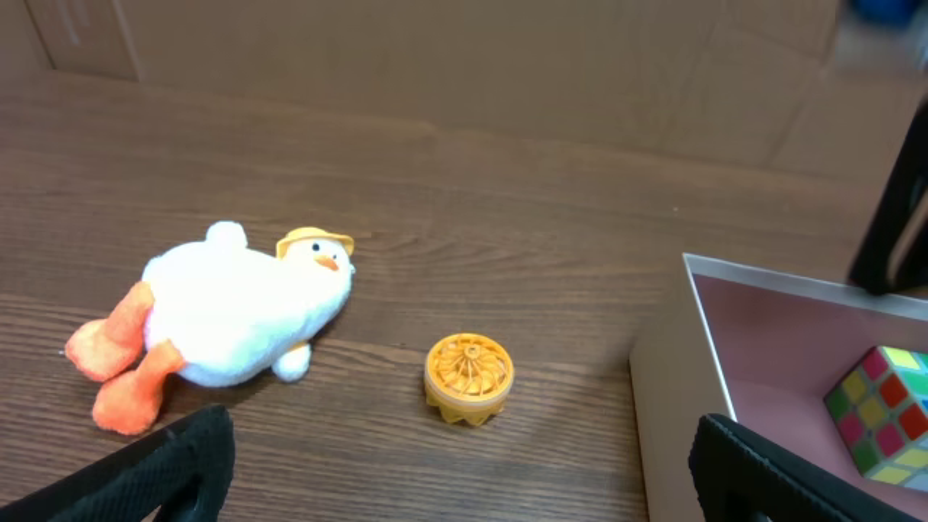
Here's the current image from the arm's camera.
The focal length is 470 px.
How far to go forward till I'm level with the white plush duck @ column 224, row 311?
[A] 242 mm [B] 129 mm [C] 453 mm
[B]
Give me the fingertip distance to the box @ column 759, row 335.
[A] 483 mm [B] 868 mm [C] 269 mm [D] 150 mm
[C]
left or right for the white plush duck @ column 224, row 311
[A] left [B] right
[A]
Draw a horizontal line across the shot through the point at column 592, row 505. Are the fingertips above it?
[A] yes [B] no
[A]
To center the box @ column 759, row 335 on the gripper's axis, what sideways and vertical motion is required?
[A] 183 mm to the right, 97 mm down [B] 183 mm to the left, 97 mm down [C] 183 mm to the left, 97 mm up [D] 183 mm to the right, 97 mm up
[A]
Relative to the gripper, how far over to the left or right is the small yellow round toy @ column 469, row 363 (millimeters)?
2 mm to the right.
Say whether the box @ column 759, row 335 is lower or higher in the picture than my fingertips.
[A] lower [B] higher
[B]
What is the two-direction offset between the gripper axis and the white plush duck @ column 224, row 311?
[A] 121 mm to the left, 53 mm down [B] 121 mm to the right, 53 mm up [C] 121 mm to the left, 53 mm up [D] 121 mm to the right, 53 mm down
[A]
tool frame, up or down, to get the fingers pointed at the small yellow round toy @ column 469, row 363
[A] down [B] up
[A]
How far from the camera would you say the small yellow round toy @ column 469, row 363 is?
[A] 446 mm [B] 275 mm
[B]
